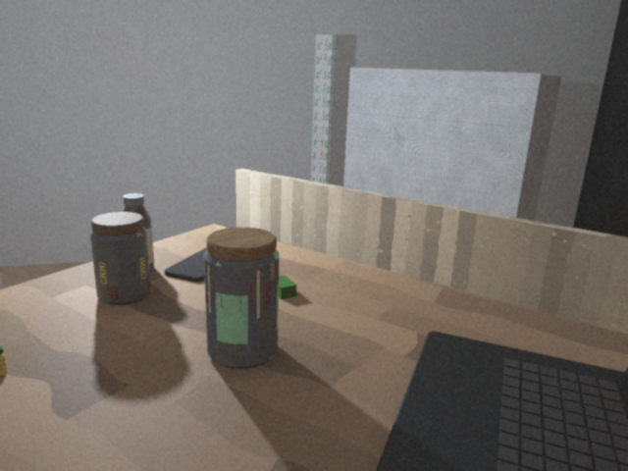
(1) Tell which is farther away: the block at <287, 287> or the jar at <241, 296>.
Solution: Of the block at <287, 287> and the jar at <241, 296>, the one farther from the camera is the block.
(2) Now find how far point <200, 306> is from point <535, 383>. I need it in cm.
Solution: The vector from point <535, 383> to point <200, 306> has a length of 42.5 centimetres.
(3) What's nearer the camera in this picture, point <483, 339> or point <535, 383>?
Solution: Weighing point <483, 339> against point <535, 383> for camera distance, the nearer is point <535, 383>.
